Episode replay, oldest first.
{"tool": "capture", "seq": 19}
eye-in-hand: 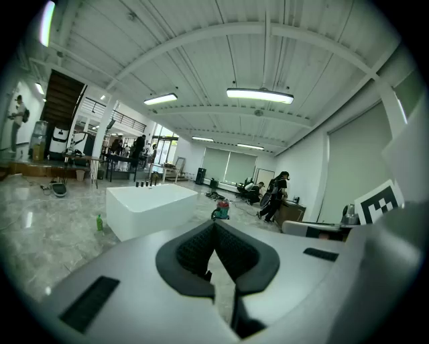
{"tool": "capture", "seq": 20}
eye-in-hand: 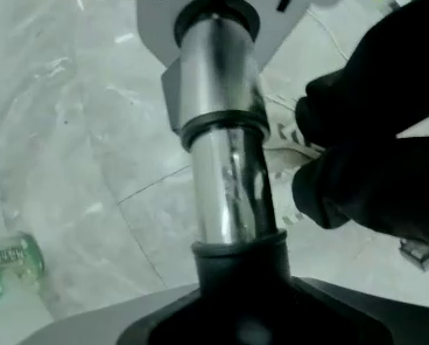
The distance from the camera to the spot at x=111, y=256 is 0.30 m.
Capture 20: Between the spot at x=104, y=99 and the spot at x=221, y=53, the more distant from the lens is the spot at x=104, y=99.
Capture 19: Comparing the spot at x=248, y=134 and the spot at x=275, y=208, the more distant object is the spot at x=248, y=134.
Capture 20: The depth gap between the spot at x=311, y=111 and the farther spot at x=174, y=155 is 0.09 m.
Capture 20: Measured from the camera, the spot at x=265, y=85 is 0.40 m away.
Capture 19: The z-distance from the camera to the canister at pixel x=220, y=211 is 2.33 m.
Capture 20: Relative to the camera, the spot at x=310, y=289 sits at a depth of 0.07 m.
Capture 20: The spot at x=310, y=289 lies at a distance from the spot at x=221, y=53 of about 0.12 m.
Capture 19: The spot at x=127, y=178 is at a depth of 3.28 m.
